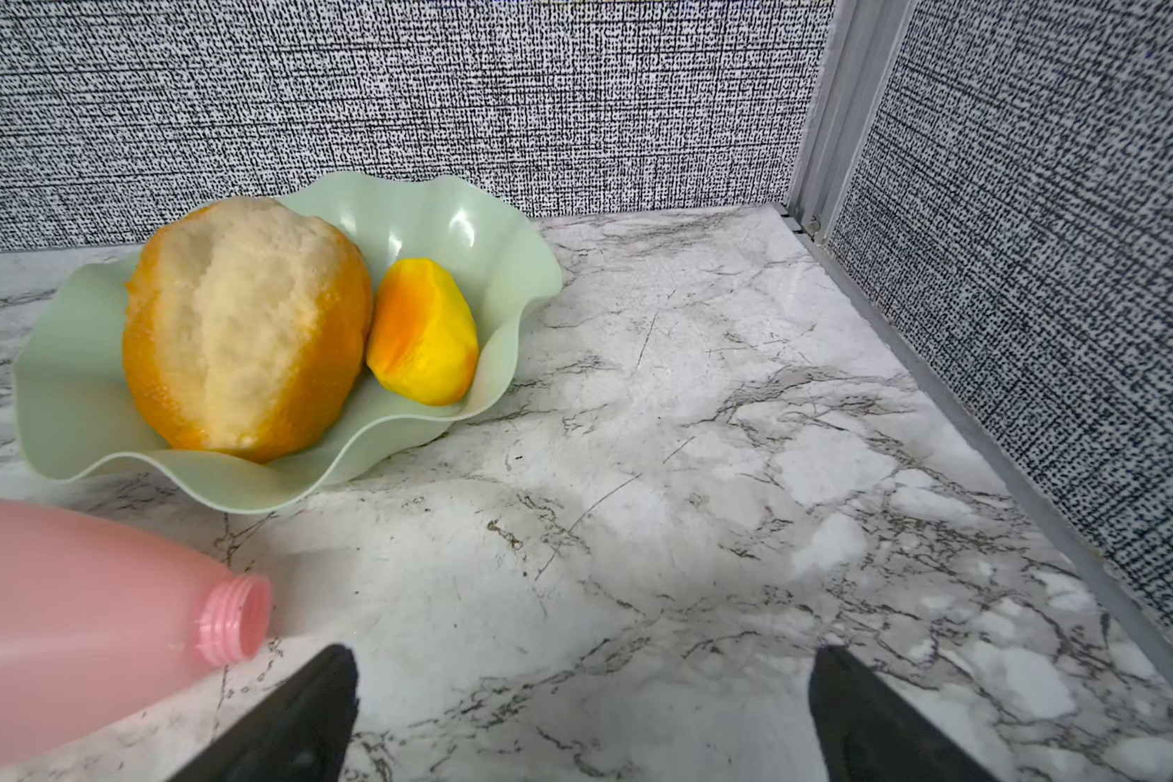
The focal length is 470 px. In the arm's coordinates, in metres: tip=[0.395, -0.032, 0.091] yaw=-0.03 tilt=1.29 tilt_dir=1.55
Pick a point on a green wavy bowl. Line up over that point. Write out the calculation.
Green wavy bowl: at (514, 233)
Going straight down, the gripper lands at: (592, 773)
Gap right in the picture ≈ -0.044 m
Gap up in the picture ≈ 0.217 m
Picture right, in the arm's axes = (cos(yaw), sin(yaw)) = (cos(-0.03), sin(-0.03)) = (1.000, -0.030)
Picture up, in the arm's axes = (-sin(yaw), cos(yaw)) = (0.030, 1.000)
Move = gap right * picture right + gap up * picture up = -0.044 * (1.000, -0.030) + 0.217 * (0.030, 1.000) = (-0.037, 0.218) m
Target = tip + move = (0.395, -0.032) + (-0.037, 0.218) = (0.358, 0.186) m
Length of the move = sqrt((-0.037)^2 + 0.218^2) = 0.221 m
Lined up before moving (within 0.02 m)? 0.221 >= 0.02, so no
